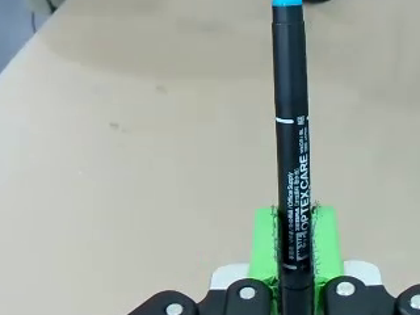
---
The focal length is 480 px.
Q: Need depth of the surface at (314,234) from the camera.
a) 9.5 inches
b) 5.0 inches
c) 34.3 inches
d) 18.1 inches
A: b
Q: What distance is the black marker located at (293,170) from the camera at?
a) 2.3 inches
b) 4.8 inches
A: b
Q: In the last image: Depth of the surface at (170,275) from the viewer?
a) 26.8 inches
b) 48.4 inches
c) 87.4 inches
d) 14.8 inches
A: d
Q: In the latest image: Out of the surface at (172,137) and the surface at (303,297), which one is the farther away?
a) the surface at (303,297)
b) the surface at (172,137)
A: b
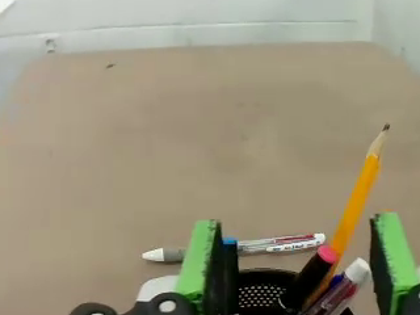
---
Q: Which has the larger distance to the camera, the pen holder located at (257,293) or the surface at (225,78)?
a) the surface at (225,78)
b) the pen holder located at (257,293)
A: a
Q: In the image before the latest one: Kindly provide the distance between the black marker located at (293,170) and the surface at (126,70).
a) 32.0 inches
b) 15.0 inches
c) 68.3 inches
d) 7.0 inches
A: b
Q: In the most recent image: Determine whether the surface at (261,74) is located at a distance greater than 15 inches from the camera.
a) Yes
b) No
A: a
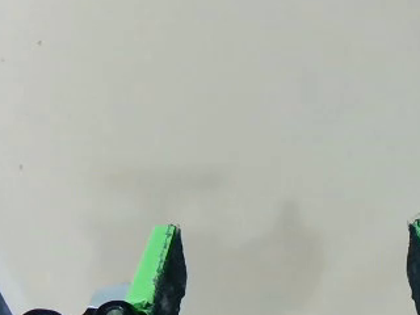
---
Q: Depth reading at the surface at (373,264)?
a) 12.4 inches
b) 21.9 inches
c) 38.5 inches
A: a
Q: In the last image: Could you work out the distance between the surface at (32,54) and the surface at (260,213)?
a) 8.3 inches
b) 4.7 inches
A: a
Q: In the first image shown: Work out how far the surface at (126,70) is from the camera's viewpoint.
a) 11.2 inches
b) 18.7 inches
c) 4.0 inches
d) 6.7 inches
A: b
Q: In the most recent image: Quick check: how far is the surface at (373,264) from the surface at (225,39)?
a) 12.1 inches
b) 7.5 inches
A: b
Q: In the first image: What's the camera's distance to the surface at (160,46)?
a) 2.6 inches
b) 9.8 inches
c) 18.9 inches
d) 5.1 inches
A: c
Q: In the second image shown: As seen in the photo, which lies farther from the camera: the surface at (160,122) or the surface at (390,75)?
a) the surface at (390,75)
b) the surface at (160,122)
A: a
